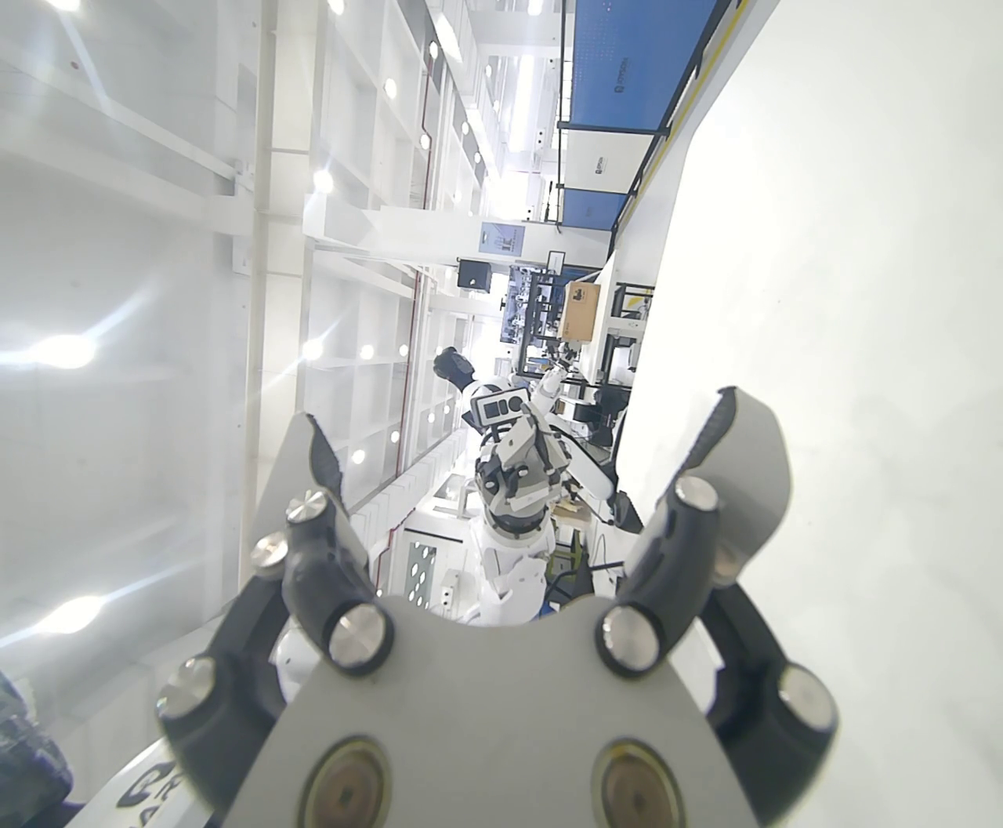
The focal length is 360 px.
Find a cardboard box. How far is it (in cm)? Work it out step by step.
Position in the image: (580, 294)
Edge pixels: (575, 340), (584, 282)
Span in the image = √((584 − 575)² + (340 − 282)²) = 59 px
Real span ≈ 27.4 cm
Distance from the camera = focal length × real span / span in the image = 360 × 27.4 / 59 = 167.2 cm
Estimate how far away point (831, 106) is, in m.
0.24
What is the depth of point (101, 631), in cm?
311.3
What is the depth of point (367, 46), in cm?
442.5
